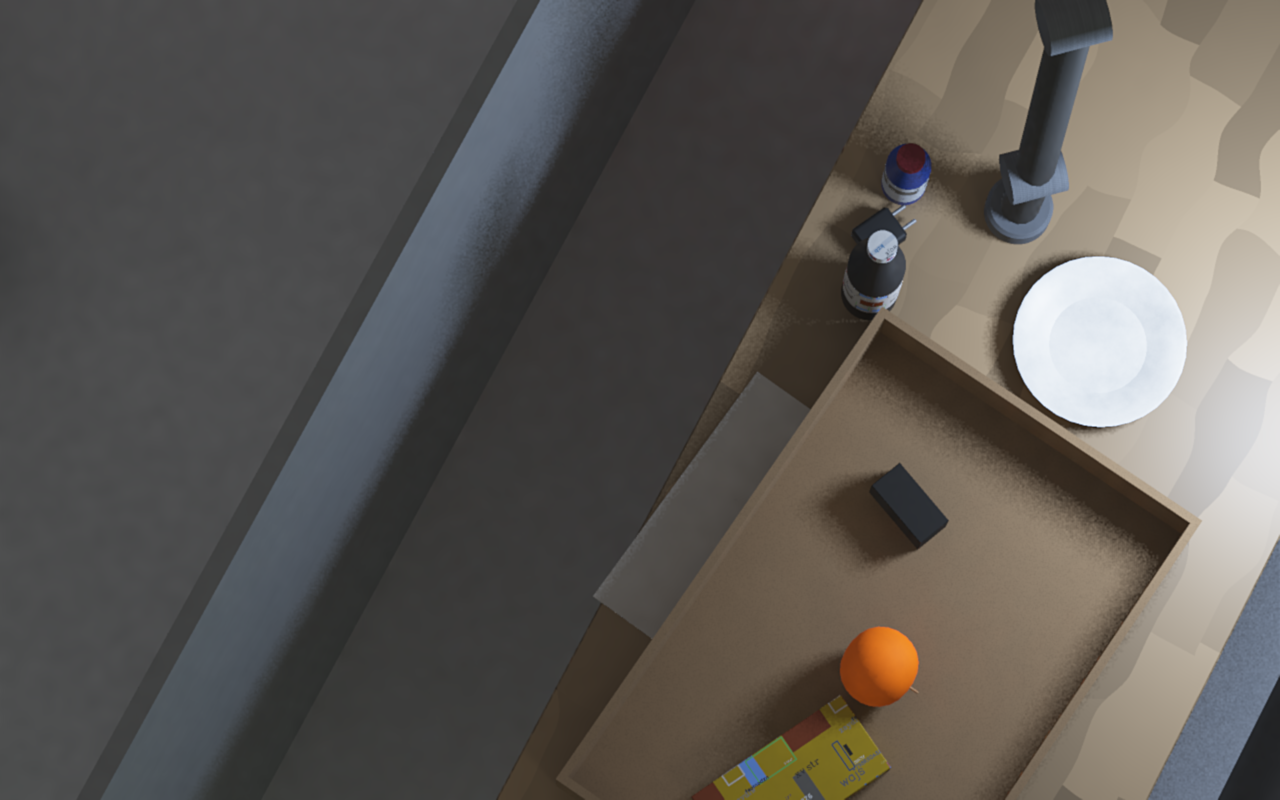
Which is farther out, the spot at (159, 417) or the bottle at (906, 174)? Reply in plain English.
Comparing the spot at (159, 417) with the bottle at (906, 174), the object at greater depth is the spot at (159, 417).
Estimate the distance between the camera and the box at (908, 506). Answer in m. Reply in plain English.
Seen from the camera, the box at (908, 506) lies at a depth of 4.47 meters.
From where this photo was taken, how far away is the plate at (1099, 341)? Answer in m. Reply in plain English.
The plate at (1099, 341) appears at a camera distance of 4.55 meters.
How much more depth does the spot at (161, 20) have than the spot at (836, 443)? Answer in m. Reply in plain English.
From the viewpoint, the spot at (161, 20) is farther than the spot at (836, 443) by approximately 0.82 meters.
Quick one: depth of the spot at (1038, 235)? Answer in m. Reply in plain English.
The depth at the spot at (1038, 235) is 4.56 meters.
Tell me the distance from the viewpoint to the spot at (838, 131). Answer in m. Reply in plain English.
In camera coordinates, the spot at (838, 131) has a depth of 5.33 meters.
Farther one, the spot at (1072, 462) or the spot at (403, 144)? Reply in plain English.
Ranking the spot at (1072, 462) and the spot at (403, 144) by depth, the farther comes out as the spot at (403, 144).
